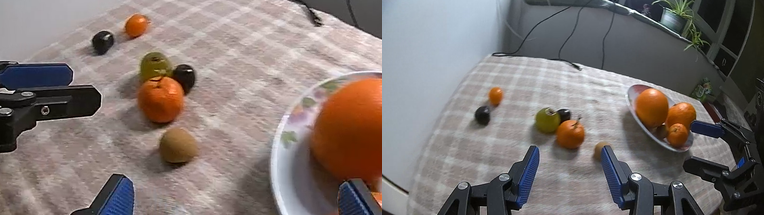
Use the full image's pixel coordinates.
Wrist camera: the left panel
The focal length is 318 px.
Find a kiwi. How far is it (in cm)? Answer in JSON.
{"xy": [177, 144], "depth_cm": 21.6}
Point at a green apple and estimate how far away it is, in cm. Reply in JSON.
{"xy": [156, 65], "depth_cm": 26.8}
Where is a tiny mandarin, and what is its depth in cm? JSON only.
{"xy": [135, 25], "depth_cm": 33.8}
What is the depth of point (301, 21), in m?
0.36
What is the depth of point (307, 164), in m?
0.20
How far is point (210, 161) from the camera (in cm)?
22.6
